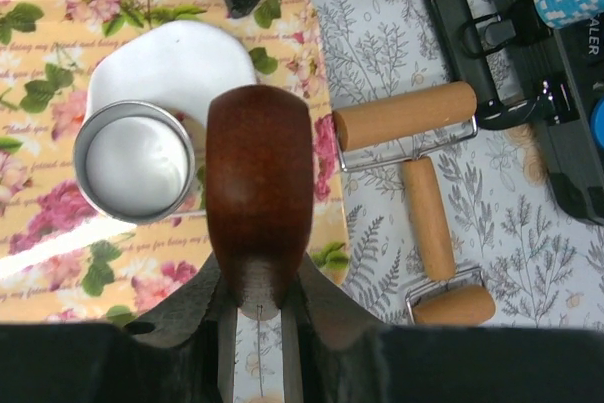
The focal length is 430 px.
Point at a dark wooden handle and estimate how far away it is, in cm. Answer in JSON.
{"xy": [259, 162], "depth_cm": 6.1}
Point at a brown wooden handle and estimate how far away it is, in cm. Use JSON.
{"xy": [397, 117], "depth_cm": 30.1}
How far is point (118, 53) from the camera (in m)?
0.274
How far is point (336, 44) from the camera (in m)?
0.320
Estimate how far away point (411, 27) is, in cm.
33.4
